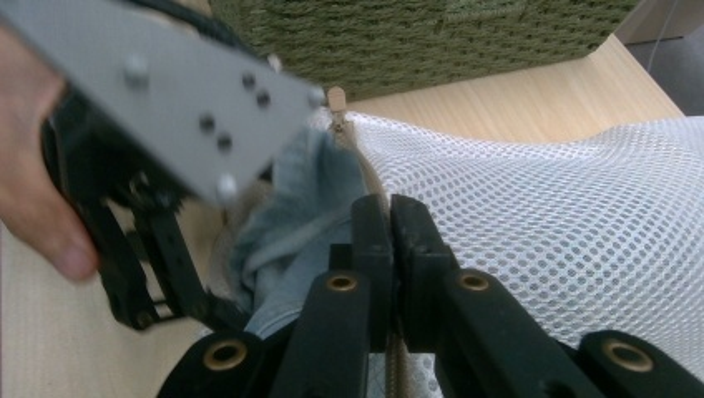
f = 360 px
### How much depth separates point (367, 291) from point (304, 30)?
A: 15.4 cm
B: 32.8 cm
A

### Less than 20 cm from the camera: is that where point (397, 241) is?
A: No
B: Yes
B

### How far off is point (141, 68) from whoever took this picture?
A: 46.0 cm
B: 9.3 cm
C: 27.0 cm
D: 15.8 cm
B

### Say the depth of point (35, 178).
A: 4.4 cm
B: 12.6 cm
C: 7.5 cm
B

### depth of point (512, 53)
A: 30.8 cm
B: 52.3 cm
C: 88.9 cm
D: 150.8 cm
A

